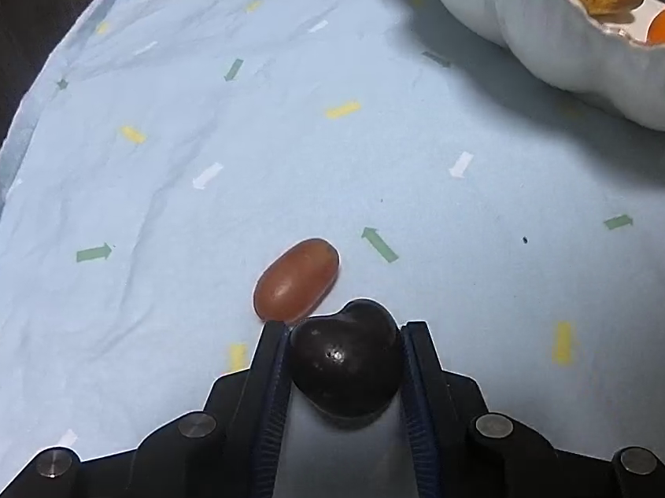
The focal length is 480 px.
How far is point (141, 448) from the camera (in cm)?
6.8
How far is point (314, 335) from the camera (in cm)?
10.6
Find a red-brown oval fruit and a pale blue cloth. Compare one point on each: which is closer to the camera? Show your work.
Red-brown oval fruit: at (300, 276), depth ~ 13.8 cm
Pale blue cloth: at (256, 91), depth ~ 21.2 cm
Depths: 13.8 < 21.2
Closer to the camera: red-brown oval fruit
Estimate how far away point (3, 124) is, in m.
0.400
